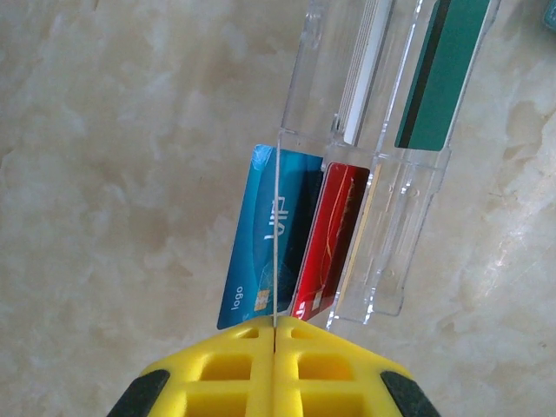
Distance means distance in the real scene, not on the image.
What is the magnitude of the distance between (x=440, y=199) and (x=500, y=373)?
0.466 ft

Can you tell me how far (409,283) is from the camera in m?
0.25

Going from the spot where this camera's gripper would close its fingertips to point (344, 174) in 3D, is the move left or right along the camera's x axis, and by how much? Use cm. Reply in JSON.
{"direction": "right", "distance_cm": 3.4}

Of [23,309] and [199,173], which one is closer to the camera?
[199,173]

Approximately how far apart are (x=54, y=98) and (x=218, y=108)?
13.1cm

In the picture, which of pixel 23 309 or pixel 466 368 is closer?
pixel 466 368

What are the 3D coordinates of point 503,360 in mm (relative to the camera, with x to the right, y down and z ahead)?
(173, 112, 252)

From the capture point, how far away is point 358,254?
251 millimetres

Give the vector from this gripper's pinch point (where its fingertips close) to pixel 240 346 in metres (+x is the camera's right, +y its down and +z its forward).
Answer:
(-0.008, -0.005, -0.020)

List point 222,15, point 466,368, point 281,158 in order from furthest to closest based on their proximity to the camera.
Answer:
point 466,368 > point 222,15 > point 281,158

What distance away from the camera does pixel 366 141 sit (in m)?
0.23

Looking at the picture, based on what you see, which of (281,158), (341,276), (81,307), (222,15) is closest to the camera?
(281,158)

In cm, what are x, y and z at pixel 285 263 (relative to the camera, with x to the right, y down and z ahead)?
(0.6, 2.5, 16.7)

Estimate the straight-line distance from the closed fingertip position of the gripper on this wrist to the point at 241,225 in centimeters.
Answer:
6.2

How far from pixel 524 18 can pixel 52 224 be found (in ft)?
1.22

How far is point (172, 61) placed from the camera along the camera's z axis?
244 mm

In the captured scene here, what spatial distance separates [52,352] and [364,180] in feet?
1.02

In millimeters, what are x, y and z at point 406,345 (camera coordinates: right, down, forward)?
(103, 103, 260)

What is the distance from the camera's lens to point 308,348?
0.07m

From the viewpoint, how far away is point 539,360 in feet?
0.82

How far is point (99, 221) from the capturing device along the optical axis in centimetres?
27.4

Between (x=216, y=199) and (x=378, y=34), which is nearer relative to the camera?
(x=378, y=34)

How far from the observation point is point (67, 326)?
0.30m

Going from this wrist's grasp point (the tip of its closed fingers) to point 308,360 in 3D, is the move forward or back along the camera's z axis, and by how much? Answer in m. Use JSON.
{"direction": "back", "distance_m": 0.023}

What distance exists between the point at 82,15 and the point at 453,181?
0.955 feet

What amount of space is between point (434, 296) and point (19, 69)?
35.8cm

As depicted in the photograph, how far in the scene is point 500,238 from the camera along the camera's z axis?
237mm
